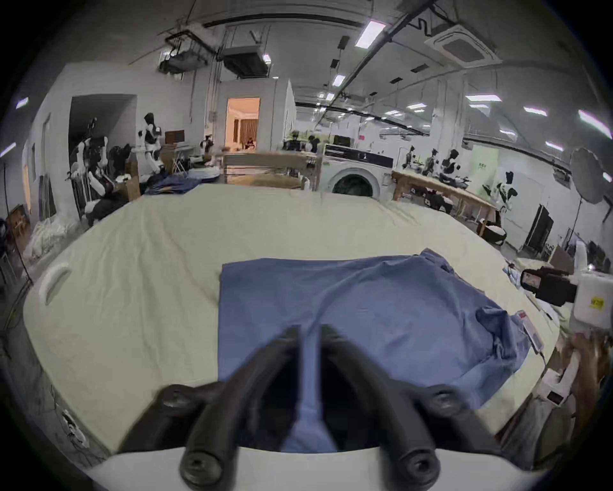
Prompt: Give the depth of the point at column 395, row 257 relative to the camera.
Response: The point at column 395, row 257 sits about 0.41 m away.

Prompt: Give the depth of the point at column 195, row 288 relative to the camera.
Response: The point at column 195, row 288 sits about 0.29 m away.

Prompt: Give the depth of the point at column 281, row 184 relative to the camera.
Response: The point at column 281, row 184 sits about 1.60 m away.

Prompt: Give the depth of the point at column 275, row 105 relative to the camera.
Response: The point at column 275, row 105 sits about 4.68 m away.

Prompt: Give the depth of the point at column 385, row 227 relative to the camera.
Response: The point at column 385, row 227 sits about 0.64 m away.

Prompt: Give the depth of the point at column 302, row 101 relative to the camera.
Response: The point at column 302, row 101 sits about 6.34 m away.

